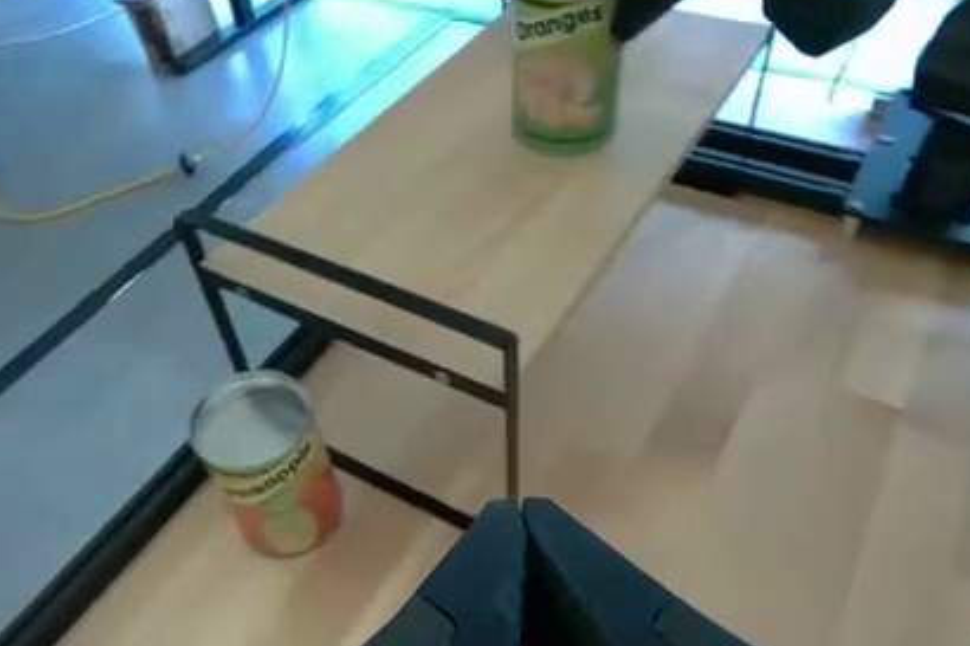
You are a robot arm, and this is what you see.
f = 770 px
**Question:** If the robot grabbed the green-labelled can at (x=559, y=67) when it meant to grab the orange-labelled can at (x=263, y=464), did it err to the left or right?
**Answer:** right

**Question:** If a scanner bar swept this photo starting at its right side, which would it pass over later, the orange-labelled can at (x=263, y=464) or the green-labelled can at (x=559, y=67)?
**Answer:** the orange-labelled can

